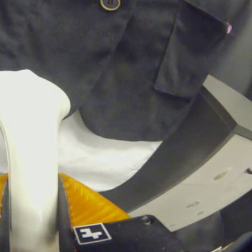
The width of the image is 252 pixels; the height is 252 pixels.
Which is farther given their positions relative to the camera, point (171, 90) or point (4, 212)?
point (171, 90)

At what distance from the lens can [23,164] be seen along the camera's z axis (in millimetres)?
109

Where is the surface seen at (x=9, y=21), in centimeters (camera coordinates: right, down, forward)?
(-11.7, -13.3, 15.4)

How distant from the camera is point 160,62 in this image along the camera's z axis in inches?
9.81

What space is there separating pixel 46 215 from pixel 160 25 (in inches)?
9.92

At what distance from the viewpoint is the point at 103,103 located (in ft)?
0.848

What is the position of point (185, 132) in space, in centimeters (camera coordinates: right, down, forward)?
(11.6, 1.7, 35.6)

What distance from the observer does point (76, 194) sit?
0.379 ft

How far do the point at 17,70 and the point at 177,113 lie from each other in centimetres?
25.3

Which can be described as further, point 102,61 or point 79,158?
point 79,158

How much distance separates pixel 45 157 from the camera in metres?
0.119

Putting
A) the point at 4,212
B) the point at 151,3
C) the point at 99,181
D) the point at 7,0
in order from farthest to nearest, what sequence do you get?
the point at 99,181, the point at 151,3, the point at 7,0, the point at 4,212

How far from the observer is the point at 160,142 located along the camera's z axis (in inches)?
14.35

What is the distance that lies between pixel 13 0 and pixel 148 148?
0.334 metres

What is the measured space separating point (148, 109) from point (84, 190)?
0.194 metres

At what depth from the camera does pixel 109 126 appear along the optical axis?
0.285 metres

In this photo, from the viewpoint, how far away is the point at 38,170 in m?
0.111
